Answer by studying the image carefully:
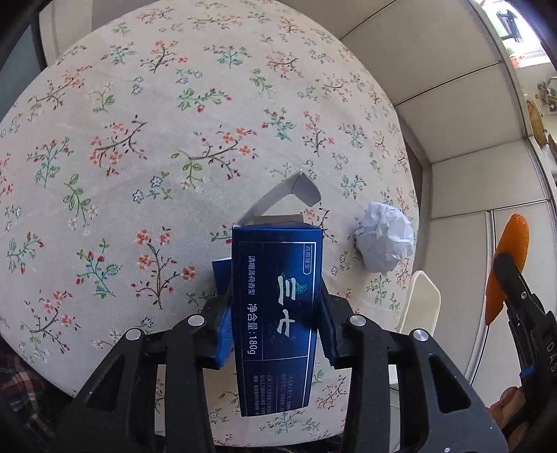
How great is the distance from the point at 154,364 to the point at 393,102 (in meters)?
1.142

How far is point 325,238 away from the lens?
0.735ft

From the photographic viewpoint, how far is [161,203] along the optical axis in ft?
0.484

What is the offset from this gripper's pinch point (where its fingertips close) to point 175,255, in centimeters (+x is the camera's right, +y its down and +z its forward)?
(-7.8, -1.4, 1.9)

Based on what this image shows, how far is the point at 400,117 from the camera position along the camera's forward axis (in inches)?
33.07

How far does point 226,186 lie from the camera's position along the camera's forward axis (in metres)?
0.176

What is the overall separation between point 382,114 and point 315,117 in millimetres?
195

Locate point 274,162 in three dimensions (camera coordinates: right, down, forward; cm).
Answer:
(-0.4, -6.4, 20.3)

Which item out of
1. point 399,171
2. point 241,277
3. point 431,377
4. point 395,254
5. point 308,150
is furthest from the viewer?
point 399,171

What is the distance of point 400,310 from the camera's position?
0.969ft

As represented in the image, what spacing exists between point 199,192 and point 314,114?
17.6cm

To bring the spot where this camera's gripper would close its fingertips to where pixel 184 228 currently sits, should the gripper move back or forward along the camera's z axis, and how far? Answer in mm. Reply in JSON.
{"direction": "forward", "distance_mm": 25}

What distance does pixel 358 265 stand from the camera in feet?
0.816

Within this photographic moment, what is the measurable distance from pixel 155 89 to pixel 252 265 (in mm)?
188

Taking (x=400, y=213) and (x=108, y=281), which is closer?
(x=108, y=281)

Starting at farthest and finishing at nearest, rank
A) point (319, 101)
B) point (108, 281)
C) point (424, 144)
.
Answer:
point (424, 144), point (319, 101), point (108, 281)

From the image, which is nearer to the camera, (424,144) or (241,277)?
(241,277)

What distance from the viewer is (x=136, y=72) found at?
0.133 m

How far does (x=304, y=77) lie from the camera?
0.237 metres

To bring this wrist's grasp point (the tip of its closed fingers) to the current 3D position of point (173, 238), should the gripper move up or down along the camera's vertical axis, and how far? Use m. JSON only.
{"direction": "up", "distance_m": 0.027}

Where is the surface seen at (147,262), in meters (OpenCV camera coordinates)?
(-0.098, 0.026, 0.138)

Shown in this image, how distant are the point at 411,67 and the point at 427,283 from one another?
85.1 cm

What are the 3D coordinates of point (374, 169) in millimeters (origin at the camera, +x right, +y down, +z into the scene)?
(145, -87, 292)

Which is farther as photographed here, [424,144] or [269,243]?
[424,144]

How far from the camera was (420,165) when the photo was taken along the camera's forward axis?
1007 millimetres

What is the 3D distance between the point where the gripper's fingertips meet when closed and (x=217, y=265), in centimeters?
5.1

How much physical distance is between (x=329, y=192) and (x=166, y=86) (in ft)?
0.679
